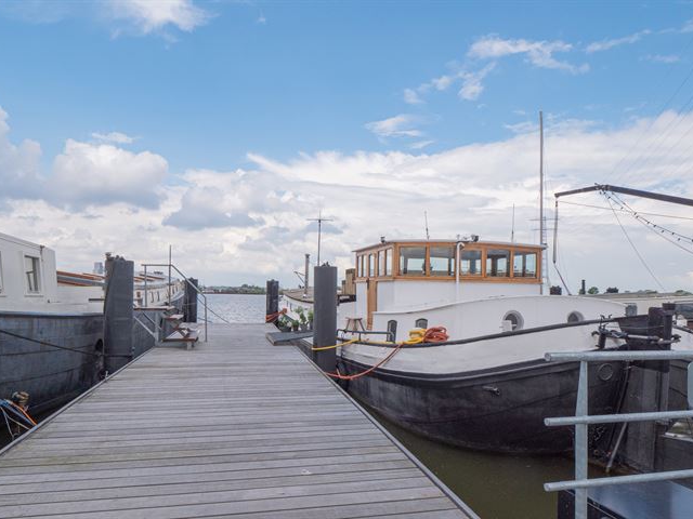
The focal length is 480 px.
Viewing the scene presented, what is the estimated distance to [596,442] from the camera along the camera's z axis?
22.8ft

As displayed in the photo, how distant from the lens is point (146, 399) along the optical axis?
20.4 feet

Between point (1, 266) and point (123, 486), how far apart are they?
8056 mm

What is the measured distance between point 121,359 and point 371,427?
7.78m

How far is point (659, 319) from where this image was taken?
634 cm

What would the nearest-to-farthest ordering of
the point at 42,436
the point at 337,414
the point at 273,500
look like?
the point at 273,500, the point at 42,436, the point at 337,414

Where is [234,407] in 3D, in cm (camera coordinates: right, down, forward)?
(-135, 178, 588)

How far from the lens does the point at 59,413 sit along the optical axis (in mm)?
5467

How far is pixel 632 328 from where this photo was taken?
6.71 meters

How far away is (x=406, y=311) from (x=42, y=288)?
847 cm

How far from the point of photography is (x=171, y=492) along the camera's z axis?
348cm

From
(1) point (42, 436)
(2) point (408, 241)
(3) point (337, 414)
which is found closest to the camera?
(1) point (42, 436)

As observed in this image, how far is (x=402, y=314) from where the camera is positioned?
932 cm

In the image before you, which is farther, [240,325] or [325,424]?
[240,325]

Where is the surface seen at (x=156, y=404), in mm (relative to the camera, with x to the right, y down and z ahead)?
(-2298, 1768, 5941)

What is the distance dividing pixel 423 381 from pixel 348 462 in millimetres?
4198

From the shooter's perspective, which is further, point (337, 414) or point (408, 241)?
point (408, 241)

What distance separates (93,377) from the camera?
37.1ft

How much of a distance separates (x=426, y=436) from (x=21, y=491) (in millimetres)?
6268

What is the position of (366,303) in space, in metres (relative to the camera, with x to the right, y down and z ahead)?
(0.49, 1.07, 11.69)

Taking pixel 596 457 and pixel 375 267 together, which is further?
pixel 375 267

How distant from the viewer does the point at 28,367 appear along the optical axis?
8.71 m

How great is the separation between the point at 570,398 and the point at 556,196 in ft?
45.9
